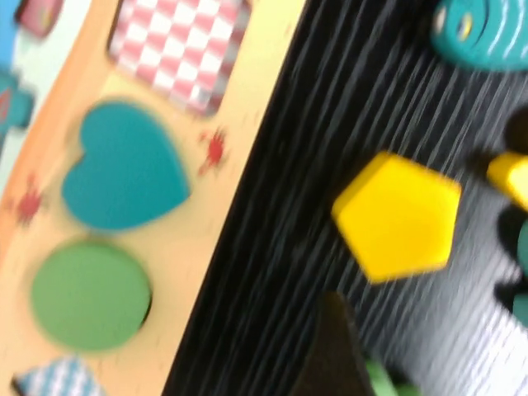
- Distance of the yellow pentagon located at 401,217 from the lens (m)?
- 0.142 metres
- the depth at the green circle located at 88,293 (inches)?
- 6.0 inches
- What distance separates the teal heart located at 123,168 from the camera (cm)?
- 14.3 centimetres
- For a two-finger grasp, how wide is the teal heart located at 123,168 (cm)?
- 3.5 centimetres
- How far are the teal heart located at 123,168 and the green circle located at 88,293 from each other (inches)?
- 1.6 inches
